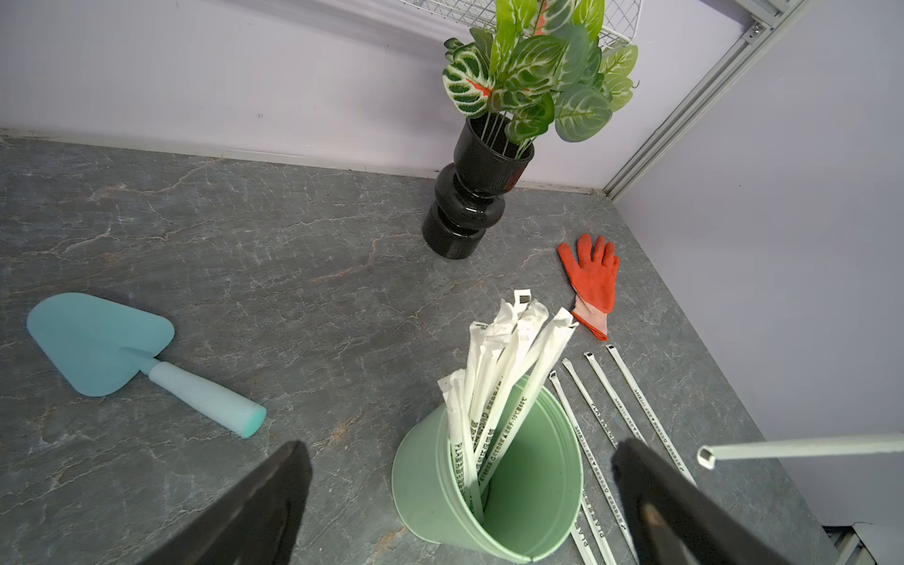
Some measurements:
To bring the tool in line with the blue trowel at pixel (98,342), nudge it left.
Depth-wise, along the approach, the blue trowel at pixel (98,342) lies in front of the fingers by 16 centimetres.
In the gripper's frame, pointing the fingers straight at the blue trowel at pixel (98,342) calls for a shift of 31 centimetres to the left and 8 centimetres down.
